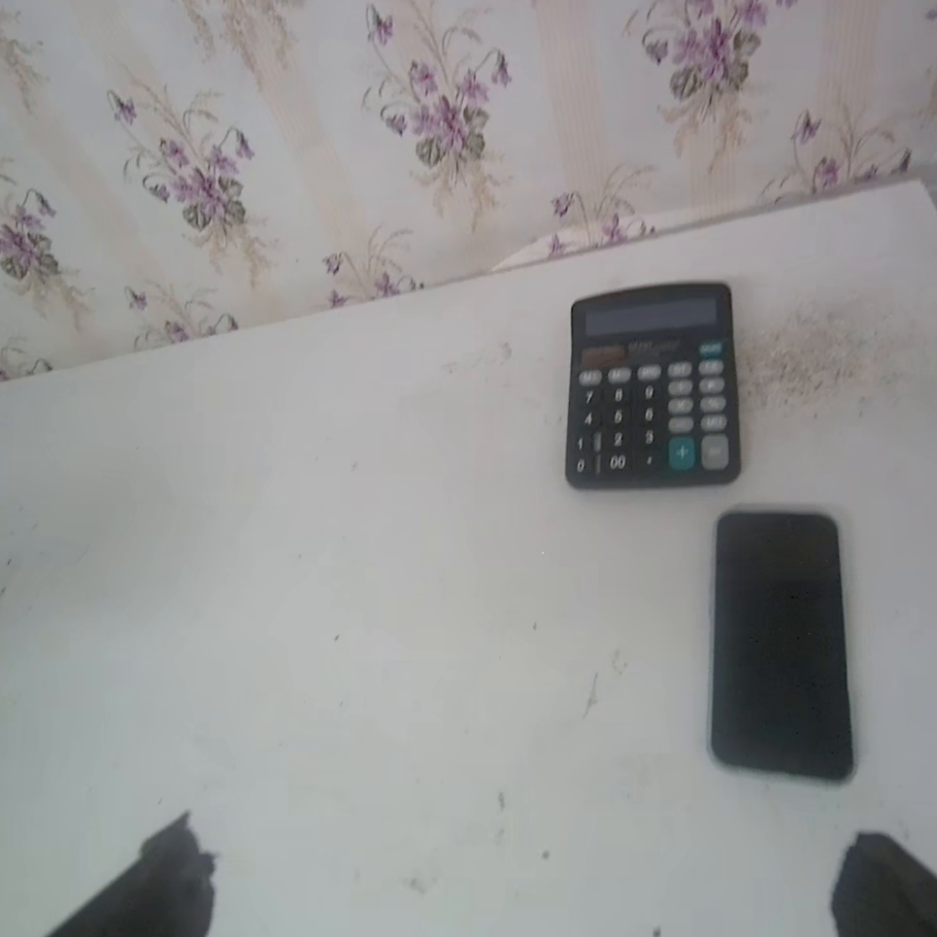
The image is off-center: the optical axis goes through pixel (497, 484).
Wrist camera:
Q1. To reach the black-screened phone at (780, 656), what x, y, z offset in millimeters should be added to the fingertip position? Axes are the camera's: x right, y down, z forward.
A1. (148, 37, 274)

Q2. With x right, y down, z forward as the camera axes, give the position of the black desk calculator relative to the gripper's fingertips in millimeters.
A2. (100, -157, 390)

